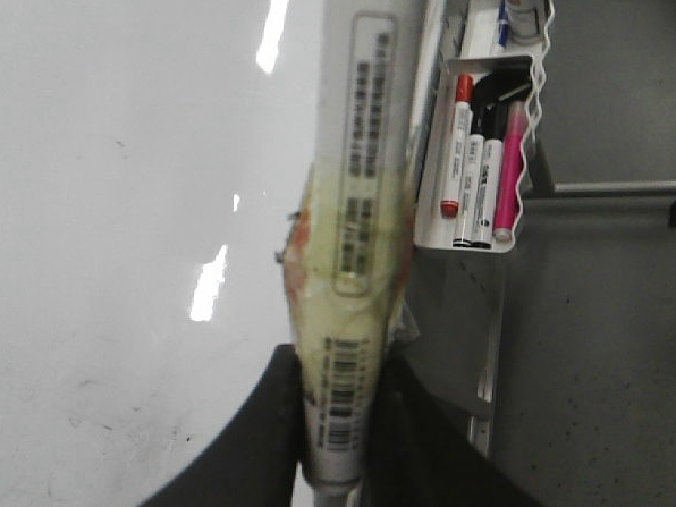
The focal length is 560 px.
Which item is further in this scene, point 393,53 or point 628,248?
point 628,248

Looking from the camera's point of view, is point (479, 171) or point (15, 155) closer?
point (15, 155)

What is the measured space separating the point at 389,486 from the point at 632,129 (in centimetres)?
116.7

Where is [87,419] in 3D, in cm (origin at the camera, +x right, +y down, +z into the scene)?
(-11.1, 7.3, 25.4)

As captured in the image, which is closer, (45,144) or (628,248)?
(45,144)

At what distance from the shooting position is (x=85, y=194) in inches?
10.70

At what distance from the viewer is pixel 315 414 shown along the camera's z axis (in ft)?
0.319

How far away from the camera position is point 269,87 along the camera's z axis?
31.8 cm

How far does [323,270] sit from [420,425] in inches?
1.07

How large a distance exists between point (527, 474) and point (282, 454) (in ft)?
3.119

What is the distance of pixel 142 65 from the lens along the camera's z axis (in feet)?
0.963

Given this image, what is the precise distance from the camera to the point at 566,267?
992 millimetres

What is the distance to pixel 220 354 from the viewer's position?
0.280 m

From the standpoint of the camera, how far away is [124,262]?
10.73 inches

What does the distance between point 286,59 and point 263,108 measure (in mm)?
36

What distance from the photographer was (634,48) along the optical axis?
1.138 metres

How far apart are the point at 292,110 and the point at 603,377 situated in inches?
31.70

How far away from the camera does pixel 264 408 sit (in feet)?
0.287

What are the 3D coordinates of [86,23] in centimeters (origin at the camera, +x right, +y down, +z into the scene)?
(-13.0, -11.9, 28.7)

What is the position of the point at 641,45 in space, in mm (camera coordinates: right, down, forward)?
(620, -425, 1135)

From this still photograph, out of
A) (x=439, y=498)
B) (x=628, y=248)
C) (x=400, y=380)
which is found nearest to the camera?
(x=439, y=498)

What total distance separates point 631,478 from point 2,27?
0.965 m

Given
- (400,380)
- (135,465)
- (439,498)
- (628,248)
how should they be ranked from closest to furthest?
(439,498) → (400,380) → (135,465) → (628,248)
